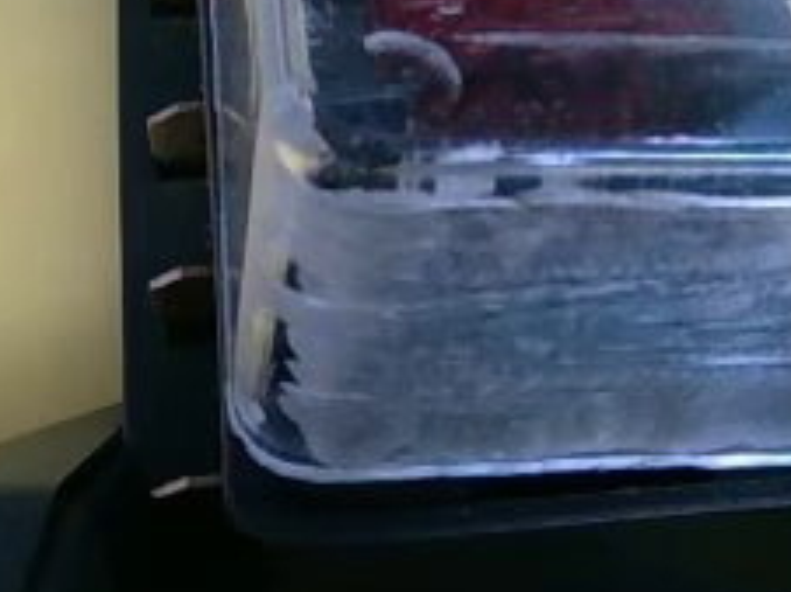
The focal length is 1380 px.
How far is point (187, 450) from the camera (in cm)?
8.2
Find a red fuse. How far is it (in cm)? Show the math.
Pixel: (572, 47)
Endpoints: (380, 64), (740, 38)
Apparent span = √((740 - 380)² + (64 - 38)²) = 361 px
Actual span ≈ 1.8 cm
Depth = focal length × actual span / apparent span = 1380 × 1.8 / 361 = 6.9 cm
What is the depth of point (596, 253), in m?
0.064
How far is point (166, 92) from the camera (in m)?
0.100
